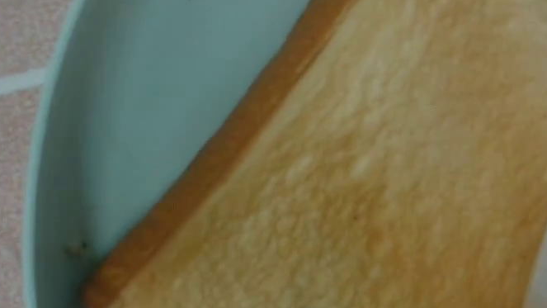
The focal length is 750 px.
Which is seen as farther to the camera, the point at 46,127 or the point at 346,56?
the point at 346,56

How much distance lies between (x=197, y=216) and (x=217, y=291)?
15 mm

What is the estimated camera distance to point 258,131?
0.495 feet

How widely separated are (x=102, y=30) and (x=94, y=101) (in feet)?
0.044

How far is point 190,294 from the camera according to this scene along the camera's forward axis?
14.3 centimetres

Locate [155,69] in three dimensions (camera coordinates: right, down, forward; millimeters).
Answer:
(-24, -17, 151)

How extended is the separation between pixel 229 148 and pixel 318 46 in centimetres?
2.8

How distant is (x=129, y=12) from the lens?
14.8cm

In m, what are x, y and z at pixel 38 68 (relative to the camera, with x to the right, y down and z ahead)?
(-0.044, -0.016, 0.140)

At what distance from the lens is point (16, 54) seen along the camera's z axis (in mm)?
137

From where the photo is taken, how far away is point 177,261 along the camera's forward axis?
143 mm

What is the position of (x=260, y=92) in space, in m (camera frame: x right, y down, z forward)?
(-0.003, -0.013, 0.158)

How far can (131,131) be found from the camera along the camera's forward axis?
0.486 ft

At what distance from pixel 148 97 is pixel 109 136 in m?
0.012

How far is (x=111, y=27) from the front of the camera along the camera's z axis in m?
0.146

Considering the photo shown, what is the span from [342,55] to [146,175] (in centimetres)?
4.7

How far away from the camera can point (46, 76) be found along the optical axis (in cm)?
13.7

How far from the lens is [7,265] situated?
0.137 metres

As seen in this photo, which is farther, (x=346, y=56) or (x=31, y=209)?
(x=346, y=56)

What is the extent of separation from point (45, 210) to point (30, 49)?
30 mm
